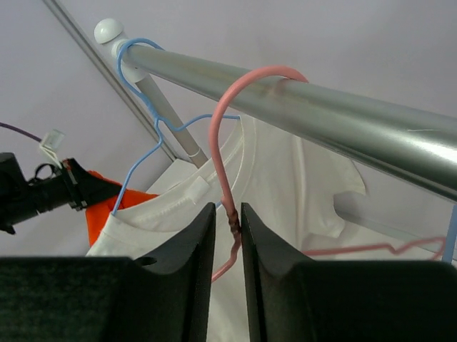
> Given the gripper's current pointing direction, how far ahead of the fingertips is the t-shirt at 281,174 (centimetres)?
18.9 centimetres
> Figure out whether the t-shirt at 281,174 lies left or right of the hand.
right
